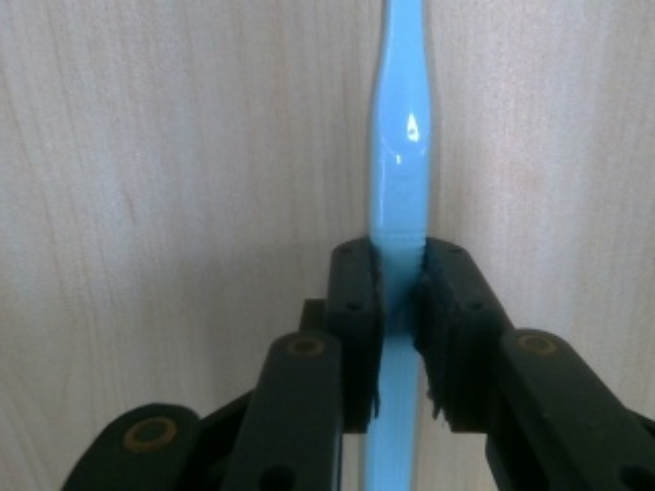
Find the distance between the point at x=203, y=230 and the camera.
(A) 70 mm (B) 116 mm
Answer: B
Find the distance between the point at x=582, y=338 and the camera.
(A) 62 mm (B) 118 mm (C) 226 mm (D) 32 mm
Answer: B
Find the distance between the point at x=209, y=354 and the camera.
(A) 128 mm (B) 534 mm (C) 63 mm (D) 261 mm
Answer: A
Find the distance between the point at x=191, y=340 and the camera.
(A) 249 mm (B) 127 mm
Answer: B
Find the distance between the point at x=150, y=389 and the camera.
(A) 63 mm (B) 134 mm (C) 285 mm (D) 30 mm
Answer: B
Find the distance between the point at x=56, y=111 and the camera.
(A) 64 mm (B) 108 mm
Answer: B
